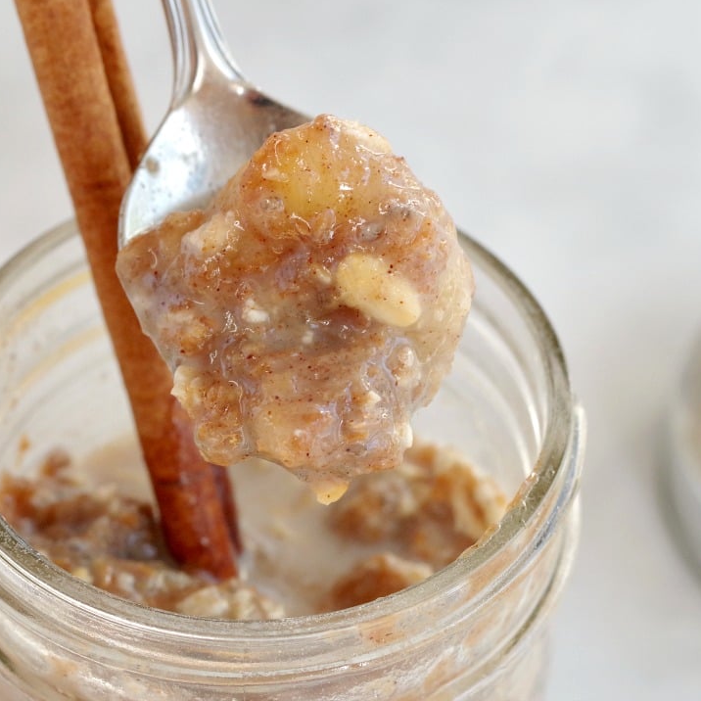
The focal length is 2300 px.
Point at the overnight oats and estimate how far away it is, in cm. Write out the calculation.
Pixel: (304, 305)
Endpoints: (273, 460), (348, 122)
Apparent size = √((348 − 273)² + (460 − 122)²) = 346 px
Physical size ≈ 3.5 cm
Distance from the camera = focal length × physical size ÷ apparent size = 2300 × 3.5 ÷ 346 = 23.3 cm
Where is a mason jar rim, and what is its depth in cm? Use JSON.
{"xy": [291, 629], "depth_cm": 23.1}
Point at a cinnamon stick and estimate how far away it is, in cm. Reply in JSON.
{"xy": [97, 201], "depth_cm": 26.2}
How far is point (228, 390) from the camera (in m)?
0.235
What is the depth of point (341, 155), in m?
0.231
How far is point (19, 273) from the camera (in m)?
0.274
